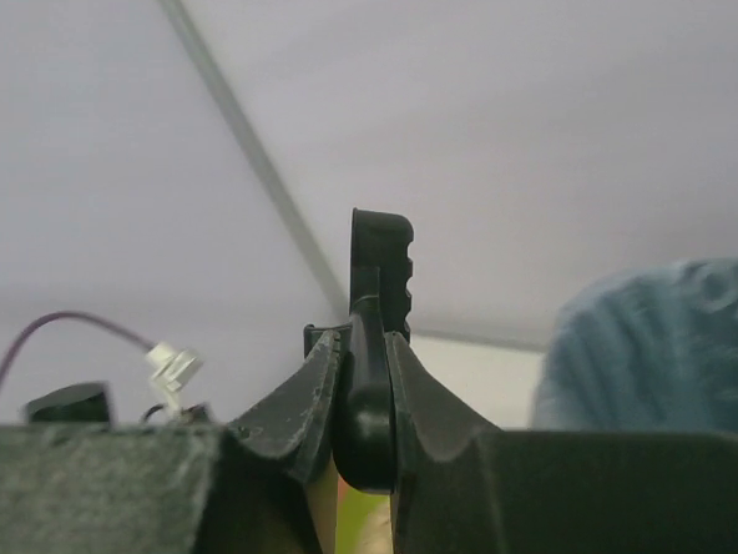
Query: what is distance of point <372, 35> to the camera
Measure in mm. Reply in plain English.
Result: From the lens, point <372, 35> is about 633 millimeters away.
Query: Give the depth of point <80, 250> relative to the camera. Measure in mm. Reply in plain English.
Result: Seen from the camera, point <80, 250> lies at a depth of 727 millimeters.
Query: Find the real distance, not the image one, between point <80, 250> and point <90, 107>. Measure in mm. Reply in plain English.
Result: Point <90, 107> lies at a distance from point <80, 250> of about 214 millimeters.
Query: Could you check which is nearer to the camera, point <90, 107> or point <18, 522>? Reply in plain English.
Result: Between point <90, 107> and point <18, 522>, the one more in the foreground is point <18, 522>.
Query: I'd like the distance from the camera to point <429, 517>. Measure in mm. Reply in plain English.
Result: The camera sees point <429, 517> at a depth of 55 millimeters.
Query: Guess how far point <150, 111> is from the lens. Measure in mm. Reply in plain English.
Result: The estimated depth of point <150, 111> from the camera is 789 millimeters.
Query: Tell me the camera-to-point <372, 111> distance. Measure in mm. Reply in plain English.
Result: Point <372, 111> is at a depth of 709 millimeters.
